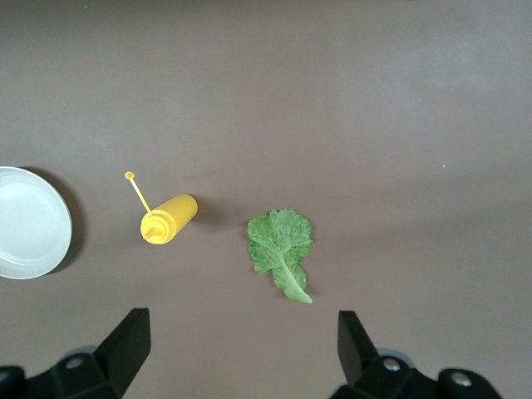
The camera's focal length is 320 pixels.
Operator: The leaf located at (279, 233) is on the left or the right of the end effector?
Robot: right
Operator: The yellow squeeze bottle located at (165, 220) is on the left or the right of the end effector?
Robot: left
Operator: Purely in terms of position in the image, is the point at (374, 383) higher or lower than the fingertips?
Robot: lower
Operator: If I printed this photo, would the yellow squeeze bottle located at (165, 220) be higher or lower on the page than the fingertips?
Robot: higher
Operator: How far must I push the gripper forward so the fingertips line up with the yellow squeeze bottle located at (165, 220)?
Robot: 26 centimeters
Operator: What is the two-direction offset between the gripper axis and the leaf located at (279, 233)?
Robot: 3 centimeters right, then 4 centimeters down
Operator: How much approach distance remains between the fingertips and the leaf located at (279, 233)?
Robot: 38 centimeters
